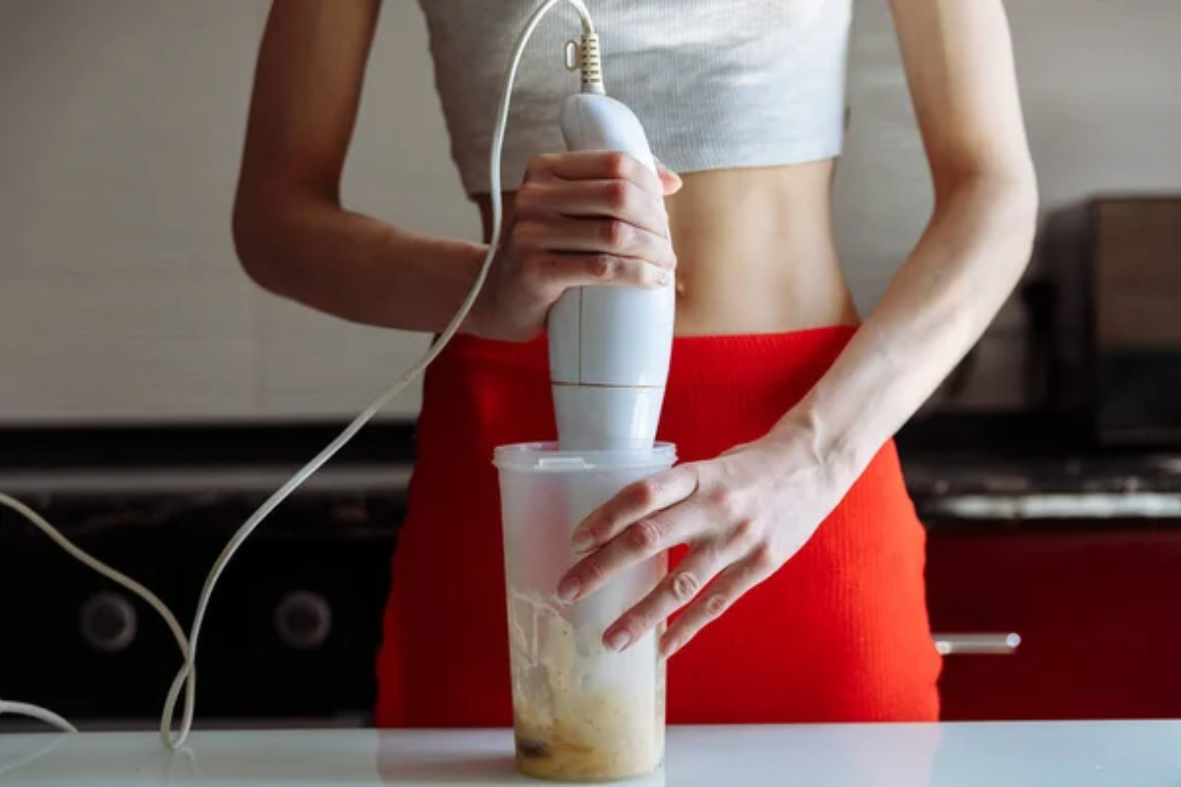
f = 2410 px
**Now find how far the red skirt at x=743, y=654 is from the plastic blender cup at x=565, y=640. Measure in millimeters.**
I get 358 mm.

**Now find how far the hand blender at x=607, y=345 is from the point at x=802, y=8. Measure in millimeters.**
I get 491 mm.

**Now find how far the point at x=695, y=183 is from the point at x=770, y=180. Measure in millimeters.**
I get 60 mm.

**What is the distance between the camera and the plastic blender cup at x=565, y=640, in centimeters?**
133.8 cm or so.

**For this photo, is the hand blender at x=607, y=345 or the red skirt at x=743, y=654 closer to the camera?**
The hand blender.

